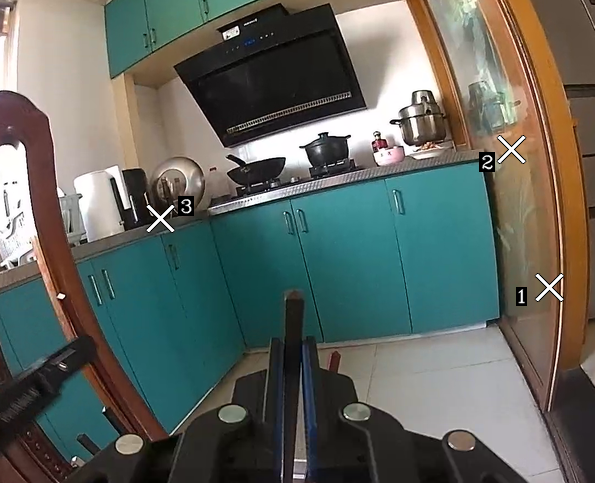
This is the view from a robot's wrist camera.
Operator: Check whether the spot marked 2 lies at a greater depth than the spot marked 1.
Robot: Yes.
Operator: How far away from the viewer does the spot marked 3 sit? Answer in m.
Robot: 1.48
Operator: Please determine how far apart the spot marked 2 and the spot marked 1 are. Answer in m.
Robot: 0.45
